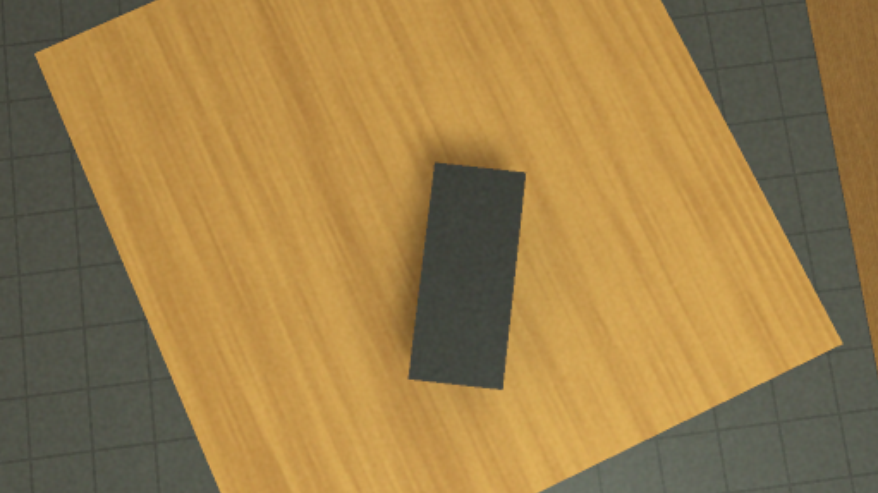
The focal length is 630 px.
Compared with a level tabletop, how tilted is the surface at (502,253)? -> 0 degrees
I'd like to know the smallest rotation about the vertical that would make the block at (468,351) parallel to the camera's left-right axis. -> 83 degrees
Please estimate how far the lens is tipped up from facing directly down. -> 11 degrees
